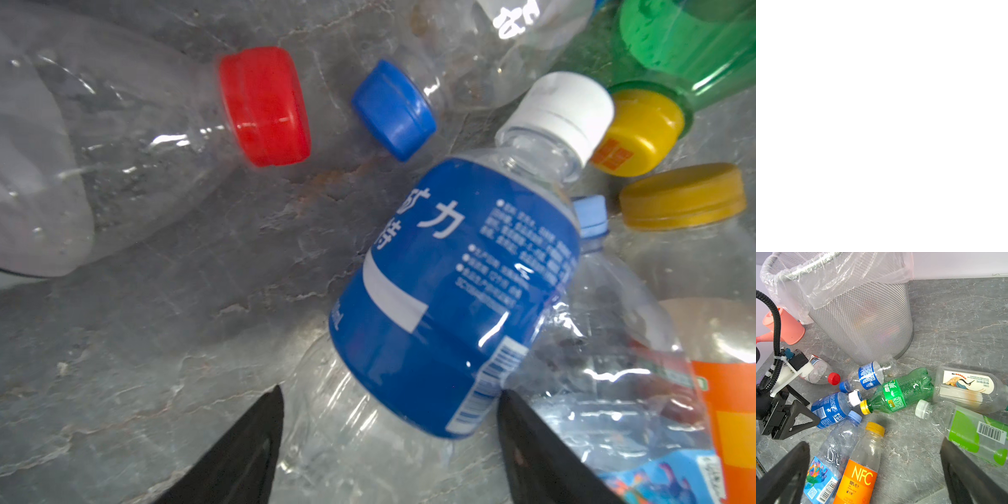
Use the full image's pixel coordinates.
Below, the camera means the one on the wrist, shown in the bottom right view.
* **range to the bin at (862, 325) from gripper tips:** 10in
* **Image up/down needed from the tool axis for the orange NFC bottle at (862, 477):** Down
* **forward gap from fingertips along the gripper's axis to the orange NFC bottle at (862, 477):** 3in
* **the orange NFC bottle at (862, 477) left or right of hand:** Left
